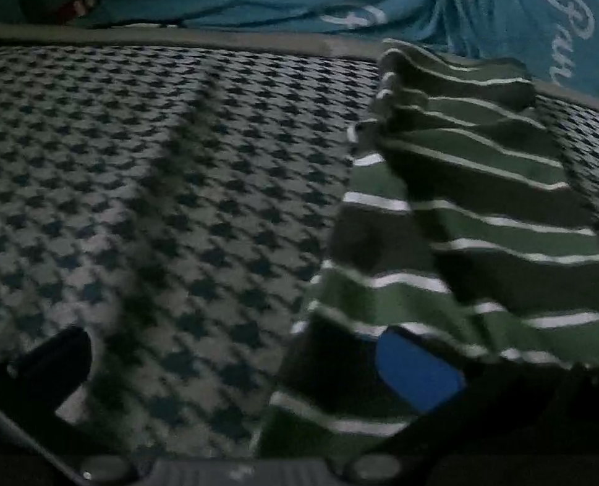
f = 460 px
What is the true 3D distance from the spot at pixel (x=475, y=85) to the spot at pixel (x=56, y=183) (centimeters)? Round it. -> 36 centimeters
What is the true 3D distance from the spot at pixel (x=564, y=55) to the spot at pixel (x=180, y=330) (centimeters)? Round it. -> 55 centimeters
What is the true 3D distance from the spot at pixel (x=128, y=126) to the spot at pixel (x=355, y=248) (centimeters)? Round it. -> 20 centimeters
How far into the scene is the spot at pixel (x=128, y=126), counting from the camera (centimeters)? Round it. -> 32 centimeters
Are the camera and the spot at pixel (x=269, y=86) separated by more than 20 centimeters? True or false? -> True
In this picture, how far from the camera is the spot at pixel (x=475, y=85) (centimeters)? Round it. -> 39 centimeters
